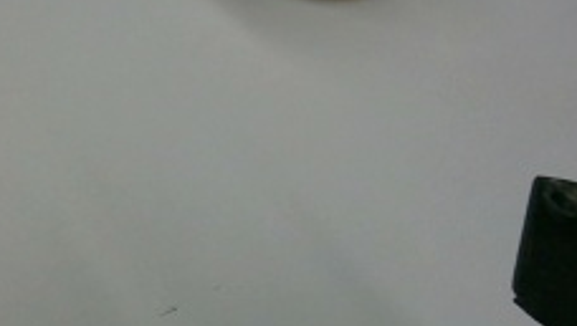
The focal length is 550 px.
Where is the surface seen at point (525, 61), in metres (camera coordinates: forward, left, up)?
(0.325, -0.128, 0.056)

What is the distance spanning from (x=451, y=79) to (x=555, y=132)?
0.178 ft

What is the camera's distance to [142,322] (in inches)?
6.99

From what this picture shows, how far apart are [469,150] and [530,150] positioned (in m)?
0.031

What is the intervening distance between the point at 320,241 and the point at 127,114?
99 mm

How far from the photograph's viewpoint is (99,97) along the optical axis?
0.239 metres

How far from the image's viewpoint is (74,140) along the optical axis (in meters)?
0.220

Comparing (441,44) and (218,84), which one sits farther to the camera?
(441,44)

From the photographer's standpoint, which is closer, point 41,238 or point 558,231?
point 558,231

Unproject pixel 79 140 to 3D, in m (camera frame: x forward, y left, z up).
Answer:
(0.221, 0.088, 0.010)

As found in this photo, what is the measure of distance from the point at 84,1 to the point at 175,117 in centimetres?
9.8

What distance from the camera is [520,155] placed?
27.2 cm

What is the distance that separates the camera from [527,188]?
0.849ft

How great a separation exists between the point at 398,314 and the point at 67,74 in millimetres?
175

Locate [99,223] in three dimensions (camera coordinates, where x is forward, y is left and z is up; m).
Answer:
(0.197, 0.070, -0.023)

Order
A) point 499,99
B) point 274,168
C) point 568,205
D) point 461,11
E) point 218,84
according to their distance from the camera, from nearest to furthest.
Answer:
point 568,205 → point 274,168 → point 218,84 → point 499,99 → point 461,11

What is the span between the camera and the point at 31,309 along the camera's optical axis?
0.561 feet

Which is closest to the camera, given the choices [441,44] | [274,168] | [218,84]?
[274,168]

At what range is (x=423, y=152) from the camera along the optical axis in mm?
259

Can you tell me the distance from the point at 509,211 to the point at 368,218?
0.064 m

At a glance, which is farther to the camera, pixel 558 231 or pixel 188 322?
pixel 188 322

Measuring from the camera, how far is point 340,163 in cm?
24.4

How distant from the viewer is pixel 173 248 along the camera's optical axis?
0.649 ft
